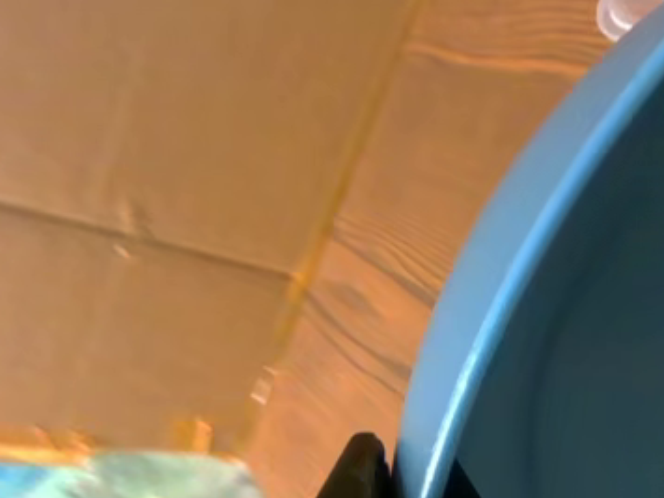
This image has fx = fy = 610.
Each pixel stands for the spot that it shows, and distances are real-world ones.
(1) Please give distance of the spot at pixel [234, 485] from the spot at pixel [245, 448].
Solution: Approximately 43 mm.
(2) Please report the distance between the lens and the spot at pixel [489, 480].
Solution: Somewhere near 101 mm.
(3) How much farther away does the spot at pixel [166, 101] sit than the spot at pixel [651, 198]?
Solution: Around 428 mm deeper.
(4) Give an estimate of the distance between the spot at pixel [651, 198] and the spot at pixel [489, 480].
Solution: Straight line: 56 mm.
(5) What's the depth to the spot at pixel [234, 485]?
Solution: Maybe 656 mm.
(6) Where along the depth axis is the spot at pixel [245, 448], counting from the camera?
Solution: Depth: 653 mm.
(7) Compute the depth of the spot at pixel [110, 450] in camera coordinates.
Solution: Roughly 616 mm.
